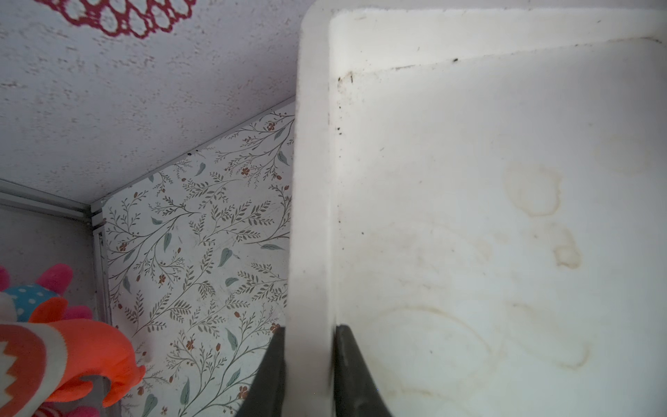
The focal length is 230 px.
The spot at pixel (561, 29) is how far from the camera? 10.9 centimeters
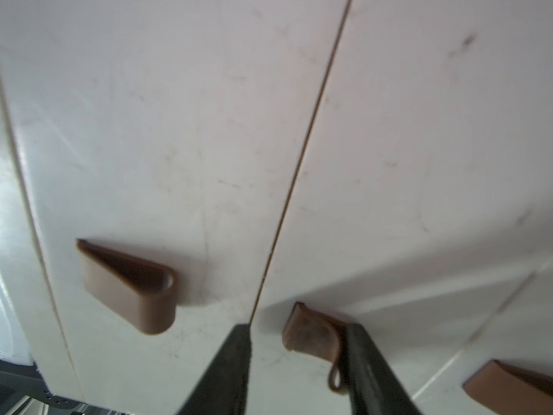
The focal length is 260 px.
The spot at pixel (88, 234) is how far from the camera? 9.3 centimeters
